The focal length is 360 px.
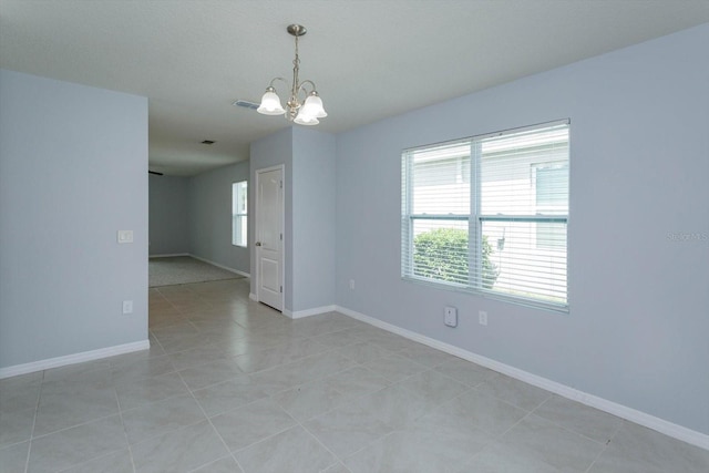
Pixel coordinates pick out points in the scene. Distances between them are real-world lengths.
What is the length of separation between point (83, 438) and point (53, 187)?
208 centimetres

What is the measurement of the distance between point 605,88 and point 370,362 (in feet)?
9.14

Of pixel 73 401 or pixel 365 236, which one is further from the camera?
pixel 365 236

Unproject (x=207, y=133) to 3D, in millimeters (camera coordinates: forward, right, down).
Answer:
(5016, -2054, -1442)

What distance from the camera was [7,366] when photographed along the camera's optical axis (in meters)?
2.87

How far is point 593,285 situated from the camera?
2533 millimetres

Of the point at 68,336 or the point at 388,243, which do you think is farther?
the point at 388,243

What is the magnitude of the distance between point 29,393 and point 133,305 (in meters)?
1.00

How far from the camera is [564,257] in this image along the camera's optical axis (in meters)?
2.70

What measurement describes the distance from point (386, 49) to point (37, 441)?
10.6 ft

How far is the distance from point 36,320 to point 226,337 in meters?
1.60

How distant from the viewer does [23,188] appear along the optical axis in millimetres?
2910

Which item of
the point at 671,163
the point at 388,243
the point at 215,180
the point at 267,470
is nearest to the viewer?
the point at 267,470

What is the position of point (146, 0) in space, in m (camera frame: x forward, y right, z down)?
(1.92, -1.11, -1.27)

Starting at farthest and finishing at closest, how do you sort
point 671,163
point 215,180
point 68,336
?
point 215,180 > point 68,336 > point 671,163

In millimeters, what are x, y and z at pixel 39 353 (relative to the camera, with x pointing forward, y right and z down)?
(3000, -2638, 983)

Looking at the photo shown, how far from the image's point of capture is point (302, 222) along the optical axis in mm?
4664

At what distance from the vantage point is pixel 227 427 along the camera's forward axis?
2.22 metres

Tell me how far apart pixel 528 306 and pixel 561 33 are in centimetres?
194

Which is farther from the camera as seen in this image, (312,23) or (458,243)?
(458,243)

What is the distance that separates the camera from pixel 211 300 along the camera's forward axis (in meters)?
5.54

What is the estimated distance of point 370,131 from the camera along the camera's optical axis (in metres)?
4.36

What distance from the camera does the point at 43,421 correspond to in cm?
227
